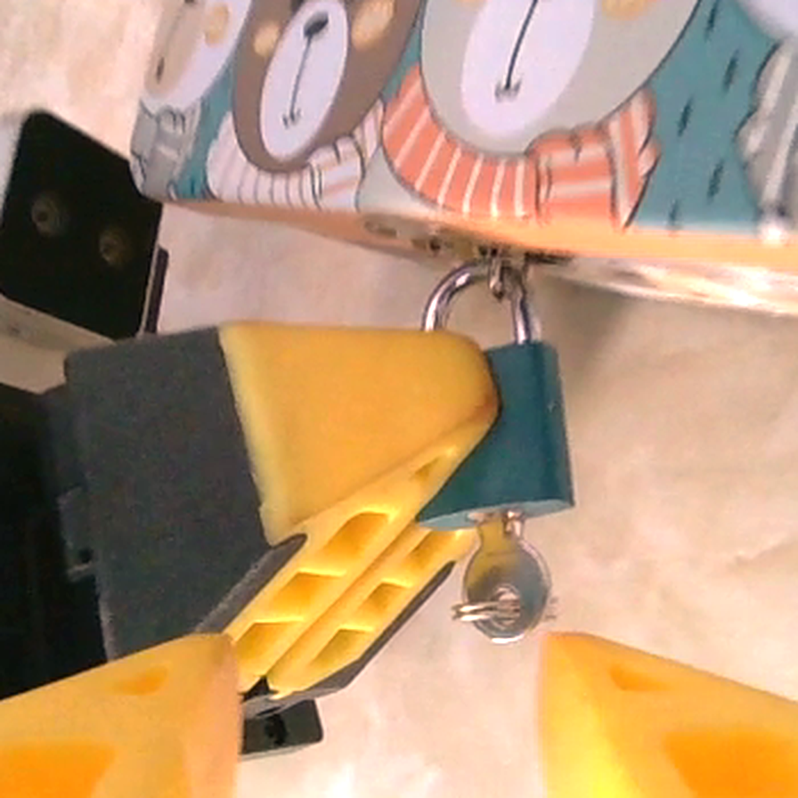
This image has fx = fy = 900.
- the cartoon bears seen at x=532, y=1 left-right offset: 1.8 centimetres right
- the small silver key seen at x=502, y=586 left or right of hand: right
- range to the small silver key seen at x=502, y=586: 12.6 centimetres
